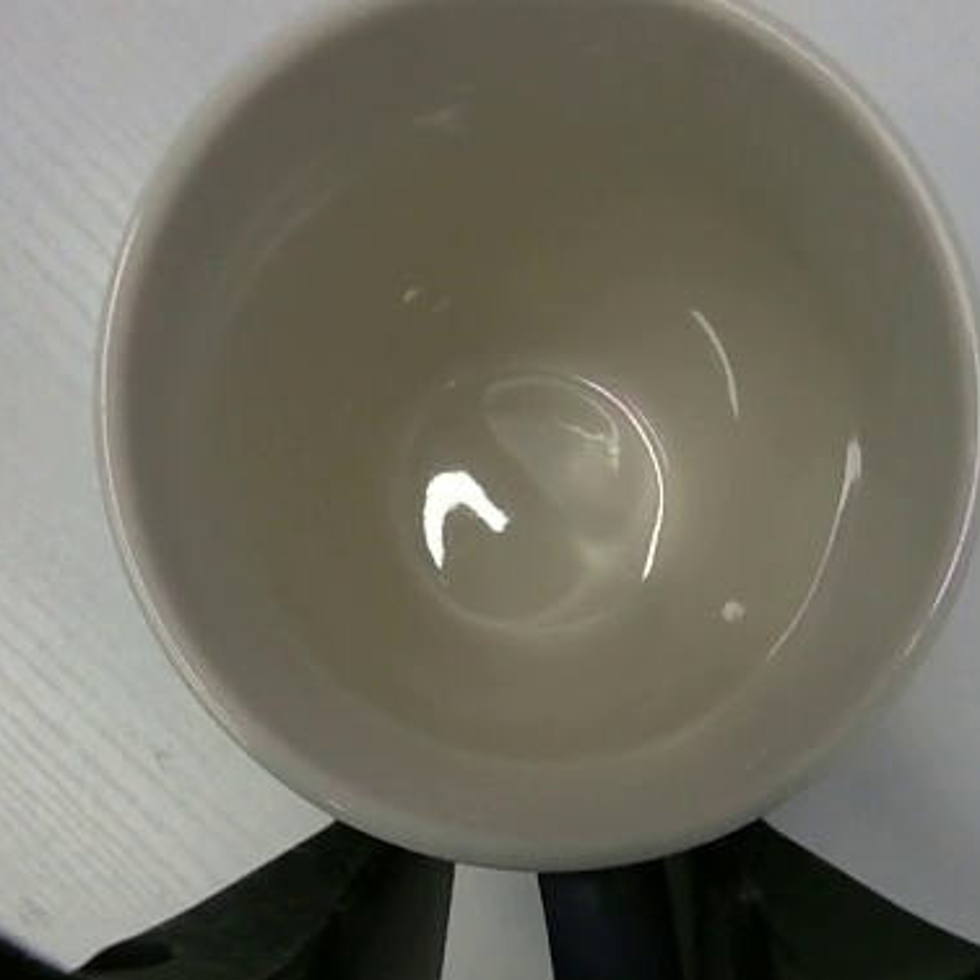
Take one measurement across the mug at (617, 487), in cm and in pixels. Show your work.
Actual span ≈ 7.7 cm
Edge pixels: (229, 84), (851, 729)
Span in pixels = sqrt((851 - 229)^2 + (729 - 84)^2) = 896 px
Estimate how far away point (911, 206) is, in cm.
9.0
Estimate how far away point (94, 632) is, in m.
0.189
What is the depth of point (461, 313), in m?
0.126
